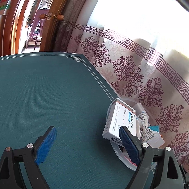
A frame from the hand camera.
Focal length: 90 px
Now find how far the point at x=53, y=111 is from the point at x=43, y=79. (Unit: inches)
~4.6 inches
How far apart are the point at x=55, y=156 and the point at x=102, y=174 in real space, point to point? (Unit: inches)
~3.8 inches
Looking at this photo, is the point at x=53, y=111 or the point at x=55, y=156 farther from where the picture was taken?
the point at x=53, y=111
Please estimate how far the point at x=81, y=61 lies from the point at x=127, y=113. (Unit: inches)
~13.1 inches
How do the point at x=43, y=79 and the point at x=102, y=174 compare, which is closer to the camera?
the point at x=102, y=174
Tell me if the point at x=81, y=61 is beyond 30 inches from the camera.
no
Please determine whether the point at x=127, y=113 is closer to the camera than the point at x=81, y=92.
yes
